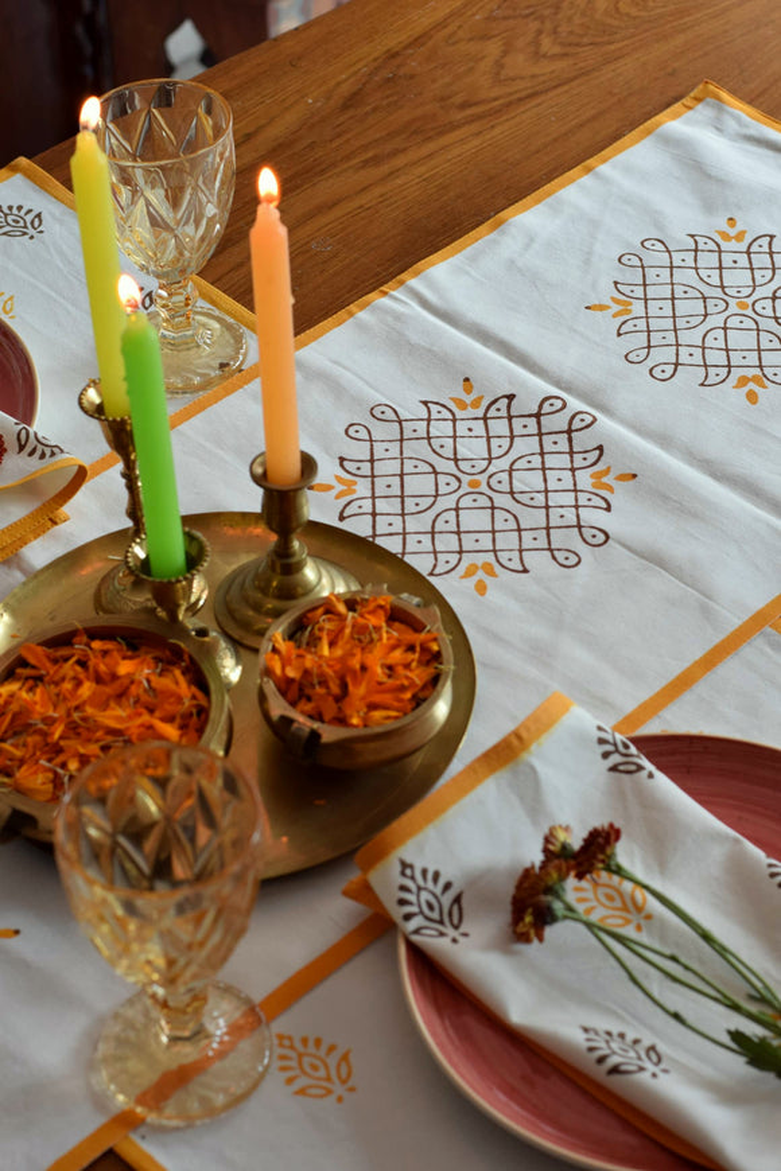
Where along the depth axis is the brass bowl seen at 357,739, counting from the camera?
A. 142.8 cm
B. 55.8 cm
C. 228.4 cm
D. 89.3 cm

D

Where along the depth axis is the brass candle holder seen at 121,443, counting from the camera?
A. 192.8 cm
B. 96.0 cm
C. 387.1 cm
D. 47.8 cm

B

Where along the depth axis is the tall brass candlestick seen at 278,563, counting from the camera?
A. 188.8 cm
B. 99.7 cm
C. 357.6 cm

B

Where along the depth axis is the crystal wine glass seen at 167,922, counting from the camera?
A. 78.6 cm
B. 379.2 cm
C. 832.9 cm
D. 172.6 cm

A

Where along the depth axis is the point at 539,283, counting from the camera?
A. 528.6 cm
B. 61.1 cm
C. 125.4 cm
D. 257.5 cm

C

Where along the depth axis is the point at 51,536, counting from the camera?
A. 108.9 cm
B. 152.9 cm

A

